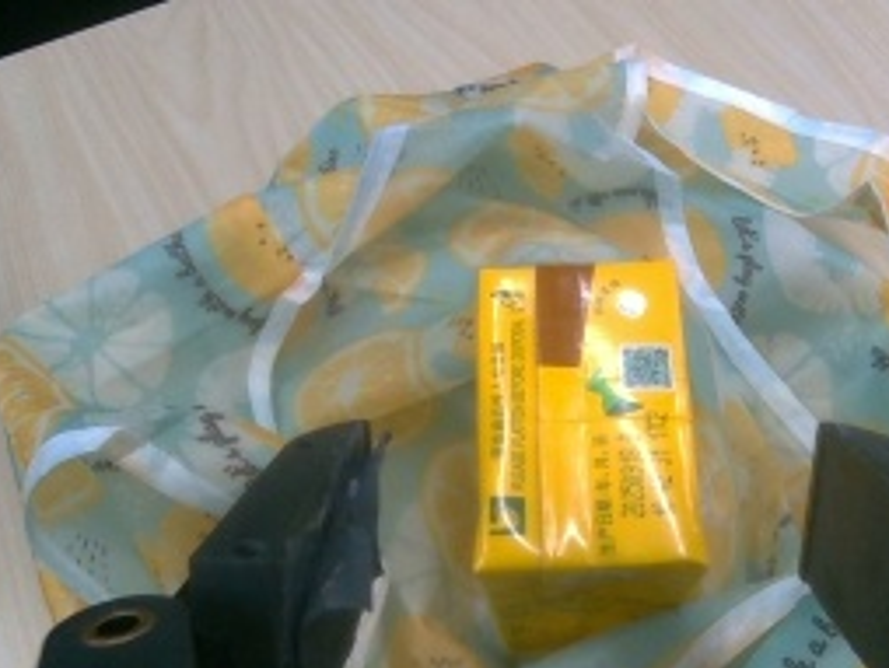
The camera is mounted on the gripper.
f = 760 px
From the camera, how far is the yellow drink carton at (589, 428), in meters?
0.135 m
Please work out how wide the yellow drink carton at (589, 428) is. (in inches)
1.5 in
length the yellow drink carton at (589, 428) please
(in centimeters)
7.2 cm
